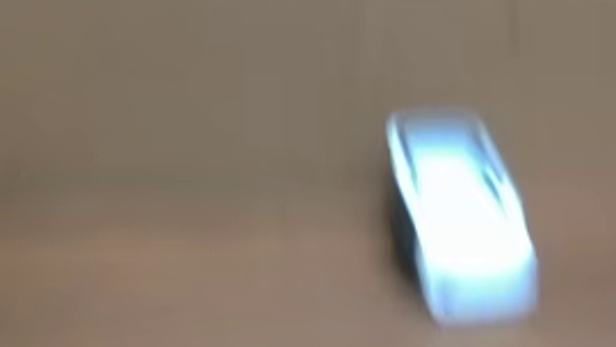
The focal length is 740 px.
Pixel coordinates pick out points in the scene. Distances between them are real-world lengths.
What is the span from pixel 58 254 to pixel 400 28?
1.163 feet

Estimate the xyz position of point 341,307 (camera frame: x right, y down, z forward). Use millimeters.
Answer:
(22, 95, 546)

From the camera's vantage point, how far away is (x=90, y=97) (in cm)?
66.1

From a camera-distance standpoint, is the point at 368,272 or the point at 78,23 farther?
the point at 78,23

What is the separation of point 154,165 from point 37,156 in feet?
0.36

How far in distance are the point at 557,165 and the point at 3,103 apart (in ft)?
1.76

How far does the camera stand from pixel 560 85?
2.380ft

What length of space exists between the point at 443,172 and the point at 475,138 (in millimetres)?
53

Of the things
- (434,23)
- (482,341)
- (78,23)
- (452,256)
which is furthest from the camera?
(434,23)

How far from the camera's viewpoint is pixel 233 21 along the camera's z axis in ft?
2.12

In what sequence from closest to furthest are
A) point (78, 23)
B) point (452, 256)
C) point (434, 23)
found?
point (452, 256), point (78, 23), point (434, 23)

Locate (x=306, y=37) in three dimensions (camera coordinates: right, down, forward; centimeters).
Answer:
(-0.2, -12.2, 66.2)

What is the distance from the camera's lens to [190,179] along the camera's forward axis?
27.12 inches

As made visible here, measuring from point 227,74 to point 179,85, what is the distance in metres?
0.04

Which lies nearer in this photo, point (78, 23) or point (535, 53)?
point (78, 23)

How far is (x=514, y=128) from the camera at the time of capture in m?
0.74

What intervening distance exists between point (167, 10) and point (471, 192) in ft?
0.97

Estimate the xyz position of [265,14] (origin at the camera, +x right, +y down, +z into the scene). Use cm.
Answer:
(-3.8, -14.0, 64.7)

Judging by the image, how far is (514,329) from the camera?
21.22 inches

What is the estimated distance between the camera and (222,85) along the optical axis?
673 millimetres

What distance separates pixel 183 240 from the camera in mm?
603

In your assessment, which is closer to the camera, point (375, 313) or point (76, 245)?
point (375, 313)

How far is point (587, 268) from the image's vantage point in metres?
0.61
